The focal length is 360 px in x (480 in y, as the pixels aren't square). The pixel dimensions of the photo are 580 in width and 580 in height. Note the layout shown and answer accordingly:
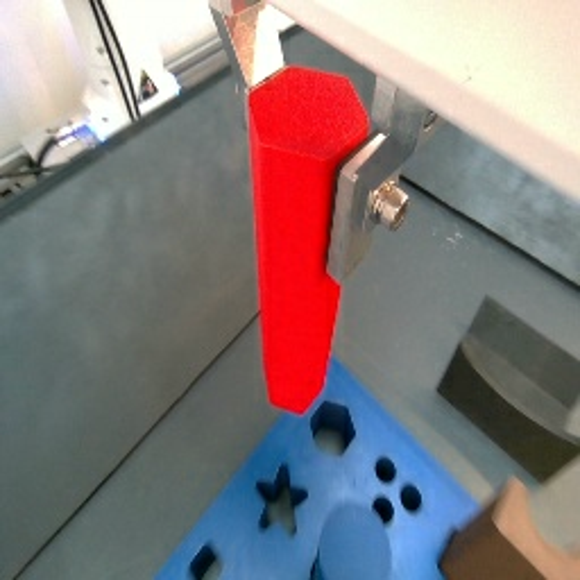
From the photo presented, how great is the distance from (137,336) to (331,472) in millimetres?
228

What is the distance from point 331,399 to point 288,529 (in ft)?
0.327

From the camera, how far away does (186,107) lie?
16.26 inches

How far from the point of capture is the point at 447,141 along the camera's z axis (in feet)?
1.800

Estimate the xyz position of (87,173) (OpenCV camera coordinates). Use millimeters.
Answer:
(-198, -91, 356)

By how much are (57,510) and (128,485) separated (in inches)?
2.49

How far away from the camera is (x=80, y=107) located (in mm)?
757

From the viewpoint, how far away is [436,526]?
29.3 cm

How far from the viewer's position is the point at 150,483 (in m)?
0.364

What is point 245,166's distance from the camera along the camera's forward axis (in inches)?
17.78

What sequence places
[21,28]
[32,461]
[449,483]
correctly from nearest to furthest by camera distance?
[449,483] → [32,461] → [21,28]

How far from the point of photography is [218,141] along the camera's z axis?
432 millimetres

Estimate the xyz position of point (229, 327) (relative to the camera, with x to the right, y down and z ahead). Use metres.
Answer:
(-0.066, 0.032, 0.439)

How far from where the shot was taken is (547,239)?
48.0 centimetres

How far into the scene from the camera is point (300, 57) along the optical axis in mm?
496

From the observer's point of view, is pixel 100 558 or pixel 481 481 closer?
pixel 100 558

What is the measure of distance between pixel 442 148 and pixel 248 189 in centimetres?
31.9

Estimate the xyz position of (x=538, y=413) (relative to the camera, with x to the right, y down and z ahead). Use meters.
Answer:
(0.278, 0.099, 0.382)

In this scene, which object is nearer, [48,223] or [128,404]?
[48,223]

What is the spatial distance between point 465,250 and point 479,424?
0.209 metres

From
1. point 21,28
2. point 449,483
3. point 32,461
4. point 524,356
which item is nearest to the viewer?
point 449,483

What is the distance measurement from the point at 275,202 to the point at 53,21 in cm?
78.0
